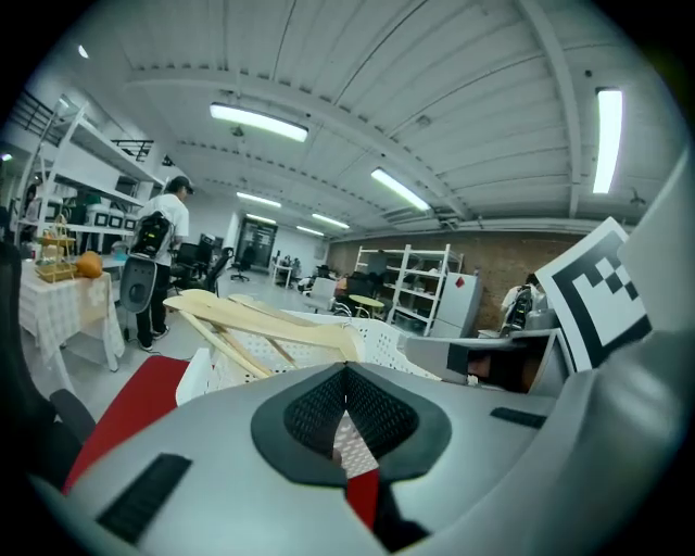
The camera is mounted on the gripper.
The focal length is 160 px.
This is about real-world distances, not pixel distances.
distance from pixel <362, 194> to pixel <315, 262>	308 centimeters
pixel <384, 209> distance from lens	382 centimeters
camera depth of pixel <485, 295>	235 centimeters
distance pixel <433, 310> to pixel <485, 295>	99 centimeters
distance camera to pixel <315, 262>	582 centimeters
range to pixel <433, 310>	263 centimeters
pixel <366, 174> depth from viewpoint	258 centimeters
